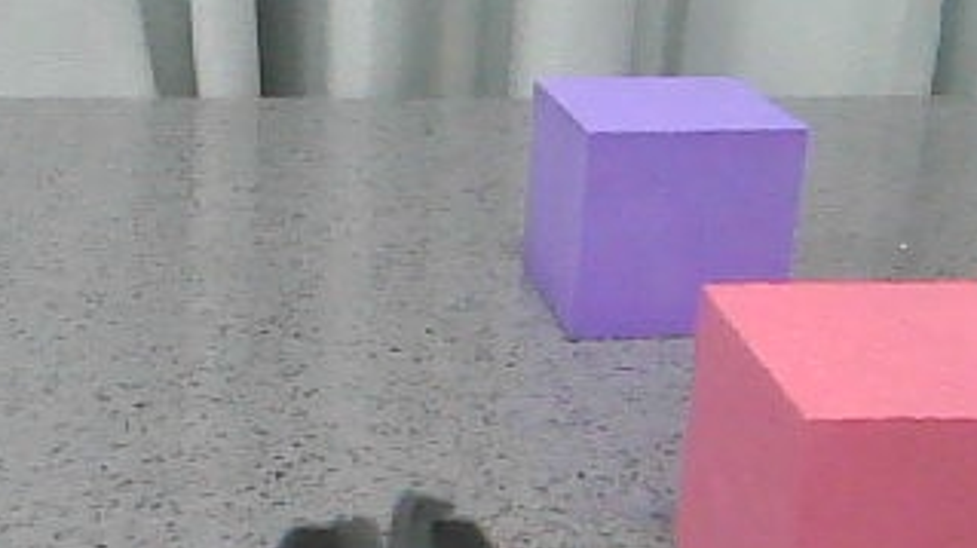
Operator: Can you estimate how wide the purple cube near (x=666, y=185) actually is? No need to be exact.
Robot: About 3 in.
Operator: So how far away from us is the purple cube near (x=666, y=185) in this picture? No need to be exact.
Robot: Roughly 16 in.
Operator: Need depth of the pink-red cube near (x=917, y=476) from the camera. No need to be exact.
Robot: It's roughly 10 in from the lens.
